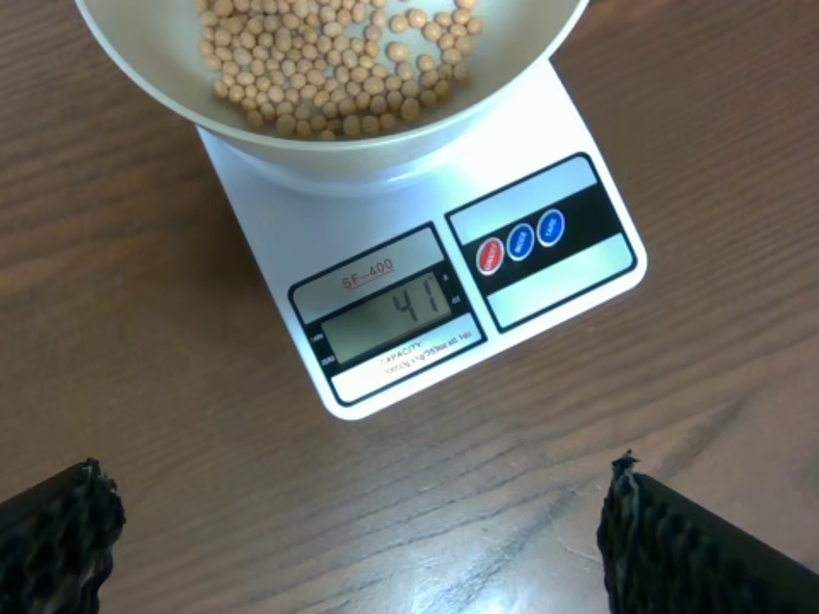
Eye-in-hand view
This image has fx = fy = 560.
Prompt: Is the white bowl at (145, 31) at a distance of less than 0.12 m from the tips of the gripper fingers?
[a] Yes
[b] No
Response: [b]

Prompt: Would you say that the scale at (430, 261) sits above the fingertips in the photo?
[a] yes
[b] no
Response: [a]

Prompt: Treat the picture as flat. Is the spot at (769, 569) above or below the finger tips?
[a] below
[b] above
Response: [a]

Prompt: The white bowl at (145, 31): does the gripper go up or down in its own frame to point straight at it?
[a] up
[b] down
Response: [a]

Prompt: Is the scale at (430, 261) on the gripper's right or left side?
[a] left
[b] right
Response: [b]

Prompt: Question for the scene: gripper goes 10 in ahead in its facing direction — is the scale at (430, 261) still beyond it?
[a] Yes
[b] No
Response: [b]

